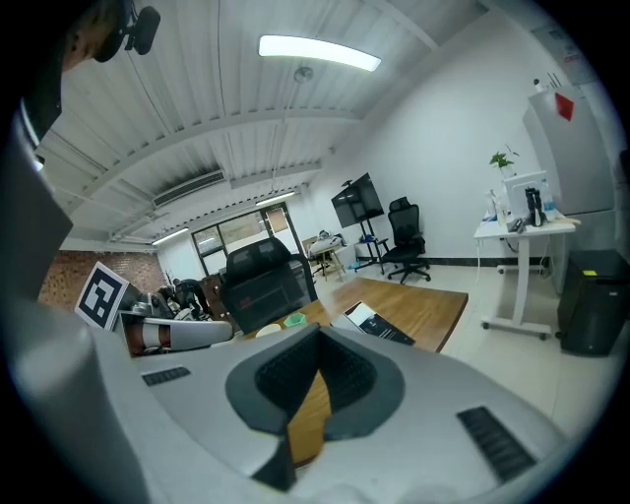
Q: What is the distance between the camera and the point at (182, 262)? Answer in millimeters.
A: 3562 mm
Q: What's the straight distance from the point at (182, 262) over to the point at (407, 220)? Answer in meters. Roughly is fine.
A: 5.59 m
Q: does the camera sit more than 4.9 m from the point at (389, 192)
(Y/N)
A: N
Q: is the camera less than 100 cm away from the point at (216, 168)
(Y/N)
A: N
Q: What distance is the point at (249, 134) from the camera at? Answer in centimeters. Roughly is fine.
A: 176 cm
